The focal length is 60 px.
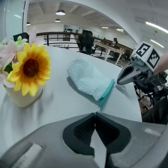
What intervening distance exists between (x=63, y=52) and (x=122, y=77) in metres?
0.494

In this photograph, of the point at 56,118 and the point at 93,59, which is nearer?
the point at 56,118

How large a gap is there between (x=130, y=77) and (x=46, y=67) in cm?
26.1

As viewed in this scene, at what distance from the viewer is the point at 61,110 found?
139 mm

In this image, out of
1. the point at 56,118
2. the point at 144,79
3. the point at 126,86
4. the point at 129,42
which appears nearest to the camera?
the point at 56,118

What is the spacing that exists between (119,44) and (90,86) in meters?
6.260

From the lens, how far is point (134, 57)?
0.150m

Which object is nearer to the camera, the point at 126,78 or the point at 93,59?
the point at 126,78

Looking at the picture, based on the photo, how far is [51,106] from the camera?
0.142 meters

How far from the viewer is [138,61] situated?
5.55 inches

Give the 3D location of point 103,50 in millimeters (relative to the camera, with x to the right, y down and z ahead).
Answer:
(1132, -2110, 3052)

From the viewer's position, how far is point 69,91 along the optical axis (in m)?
0.183

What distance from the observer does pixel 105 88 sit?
18.4 cm

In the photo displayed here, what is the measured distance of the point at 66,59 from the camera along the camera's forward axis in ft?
1.178

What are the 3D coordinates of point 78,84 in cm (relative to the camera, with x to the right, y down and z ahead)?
(-1.7, 0.2, 18.0)

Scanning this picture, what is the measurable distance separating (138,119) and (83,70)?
0.867 ft

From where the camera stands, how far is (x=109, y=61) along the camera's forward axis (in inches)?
111.87

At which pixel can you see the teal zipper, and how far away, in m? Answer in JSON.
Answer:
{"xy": [106, 93], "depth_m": 0.170}
